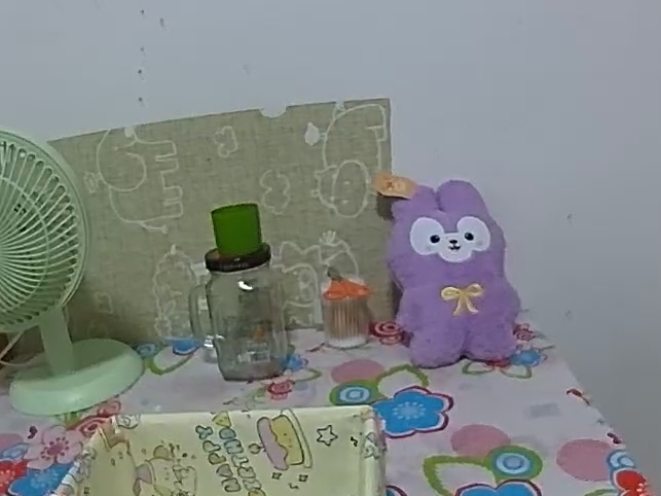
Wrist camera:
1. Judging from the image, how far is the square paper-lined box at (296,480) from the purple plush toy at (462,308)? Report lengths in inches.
12.0
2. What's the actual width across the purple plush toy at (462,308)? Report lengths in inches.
4.7
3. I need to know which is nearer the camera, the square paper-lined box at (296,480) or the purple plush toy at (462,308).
square paper-lined box
